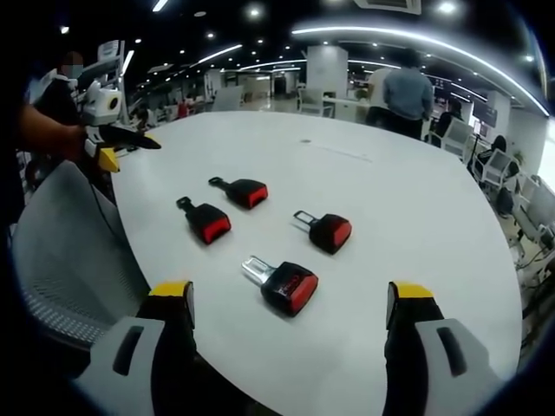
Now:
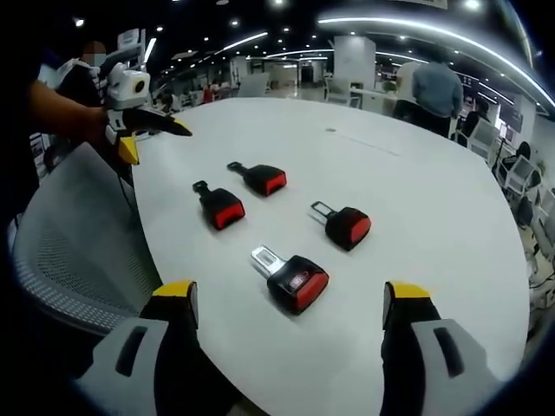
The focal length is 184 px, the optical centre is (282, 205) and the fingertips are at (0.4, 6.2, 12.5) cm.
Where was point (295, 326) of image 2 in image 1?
[290, 327]
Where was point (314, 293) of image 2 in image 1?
[306, 295]
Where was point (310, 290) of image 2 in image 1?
[302, 293]
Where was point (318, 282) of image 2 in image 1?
[309, 285]
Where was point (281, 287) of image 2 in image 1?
[275, 291]
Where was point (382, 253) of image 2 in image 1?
[366, 254]
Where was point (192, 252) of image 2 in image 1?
[182, 267]
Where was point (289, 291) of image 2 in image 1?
[284, 294]
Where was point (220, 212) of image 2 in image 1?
[208, 227]
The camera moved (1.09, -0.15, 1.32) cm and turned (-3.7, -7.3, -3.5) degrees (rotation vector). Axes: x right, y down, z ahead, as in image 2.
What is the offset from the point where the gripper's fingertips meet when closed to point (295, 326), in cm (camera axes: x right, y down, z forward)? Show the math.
In image 1: (290, 327)
Lens distortion: too large to triangulate
Depth ~ 15.5 cm
Right of the camera ~ 1.2 cm
Down from the camera ~ 12.1 cm
Offset = (right, down, depth) - fingertips = (1.2, 12.1, 15.5) - (0.4, 6.2, 12.5) = (0.8, 5.9, 3.0) cm
Between the fingers? no
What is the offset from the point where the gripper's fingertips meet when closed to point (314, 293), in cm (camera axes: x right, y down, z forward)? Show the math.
In image 1: (306, 295)
Lens distortion: too large to triangulate
Depth ~ 16.5 cm
Right of the camera ~ 3.1 cm
Down from the camera ~ 8.7 cm
Offset = (right, down, depth) - fingertips = (3.1, 8.7, 16.5) - (0.4, 6.2, 12.5) = (2.7, 2.5, 4.0) cm
Between the fingers? no
